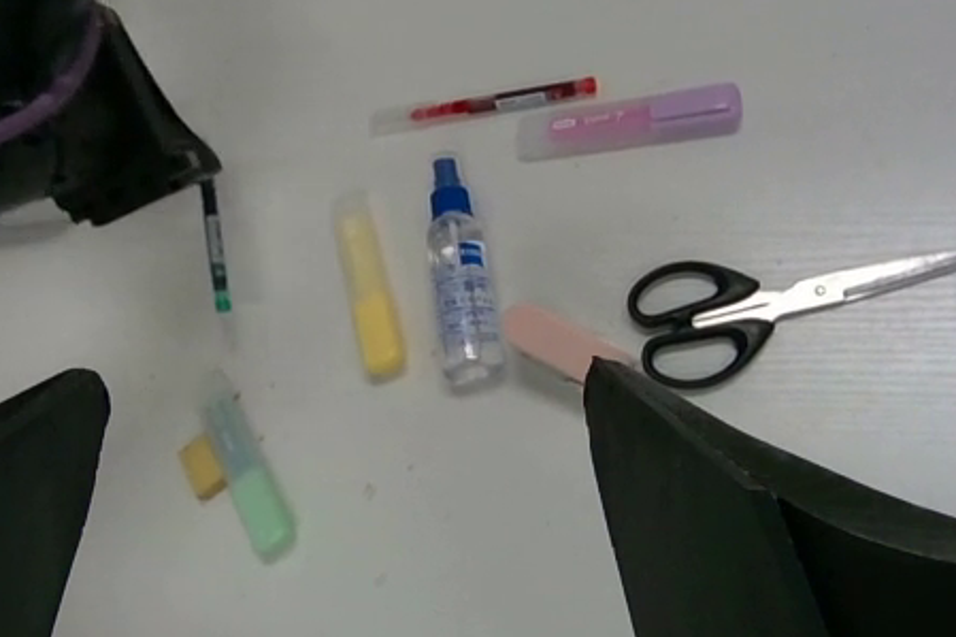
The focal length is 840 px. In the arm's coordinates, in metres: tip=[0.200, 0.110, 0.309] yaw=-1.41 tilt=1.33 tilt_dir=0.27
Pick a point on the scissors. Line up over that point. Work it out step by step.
Scissors: pixel (739, 314)
Spot straight below the gripper: (633, 556)
Offset right in the image ≈ 0.067 m
Offset up in the image ≈ 0.106 m
Image right, in the arm's axes = (cos(yaw), sin(yaw)) = (cos(-1.41), sin(-1.41)) = (0.160, -0.987)
Image up, in the arm's axes = (-sin(yaw), cos(yaw)) = (0.987, 0.160)
Move = offset right * image right + offset up * image up = 0.067 * (0.160, -0.987) + 0.106 * (0.987, 0.160) = (0.115, -0.049) m
Target = tip + move = (0.200, 0.110) + (0.115, -0.049) = (0.315, 0.061) m
Length of the move = sqrt(0.115^2 + (-0.049)^2) = 0.125 m
Lined up before the move (within 0.02 m)? 0.125 >= 0.02, so no
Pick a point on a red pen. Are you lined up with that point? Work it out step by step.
Red pen: pixel (399, 120)
Spot straight below the gripper: (633, 556)
Offset right in the image ≈ -0.105 m
Offset up in the image ≈ 0.268 m
Image right, in the arm's axes = (cos(yaw), sin(yaw)) = (cos(-1.41), sin(-1.41)) = (0.160, -0.987)
Image up, in the arm's axes = (-sin(yaw), cos(yaw)) = (0.987, 0.160)
Move = offset right * image right + offset up * image up = -0.105 * (0.160, -0.987) + 0.268 * (0.987, 0.160) = (0.248, 0.147) m
Target = tip + move = (0.200, 0.110) + (0.248, 0.147) = (0.448, 0.257) m
Length of the move = sqrt(0.248^2 + 0.147^2) = 0.288 m
Lined up (within 0.02 m)? 0.288 >= 0.02, so no
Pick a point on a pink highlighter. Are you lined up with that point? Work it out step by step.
Pink highlighter: pixel (701, 111)
Spot straight below the gripper: (633, 556)
Offset right in the image ≈ 0.069 m
Offset up in the image ≈ 0.214 m
Image right, in the arm's axes = (cos(yaw), sin(yaw)) = (cos(-1.41), sin(-1.41)) = (0.160, -0.987)
Image up, in the arm's axes = (-sin(yaw), cos(yaw)) = (0.987, 0.160)
Move = offset right * image right + offset up * image up = 0.069 * (0.160, -0.987) + 0.214 * (0.987, 0.160) = (0.222, -0.034) m
Target = tip + move = (0.200, 0.110) + (0.222, -0.034) = (0.422, 0.076) m
Length of the move = sqrt(0.222^2 + (-0.034)^2) = 0.225 m
Lined up (within 0.02 m)? 0.225 >= 0.02, so no
